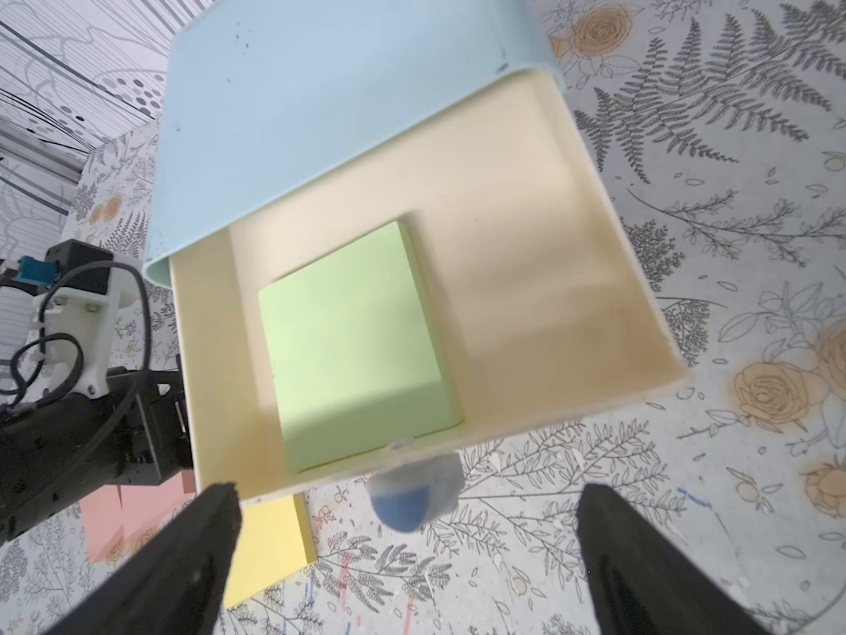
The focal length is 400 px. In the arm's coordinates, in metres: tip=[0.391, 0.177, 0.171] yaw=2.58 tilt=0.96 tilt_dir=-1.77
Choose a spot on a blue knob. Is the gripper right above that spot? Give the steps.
Blue knob: pixel (402, 503)
Spot straight below the gripper: (537, 483)
Error right in the image ≈ -0.014 m
Error up in the image ≈ -0.002 m
Image right, in the arm's axes = (cos(yaw), sin(yaw)) = (cos(2.58), sin(2.58)) = (-0.846, 0.533)
Image up, in the arm's axes = (-sin(yaw), cos(yaw)) = (-0.533, -0.846)
Move = error right * image right + error up * image up = -0.014 * (-0.846, 0.533) + (-0.002) * (-0.533, -0.846) = (0.013, -0.006) m
New position = tip + move = (0.391, 0.177) + (0.013, -0.006) = (0.404, 0.171) m
Length of the move = sqrt(0.013^2 + (-0.006)^2) = 0.014 m
Lined up (within 0.02 m)? 0.014 < 0.02, so yes
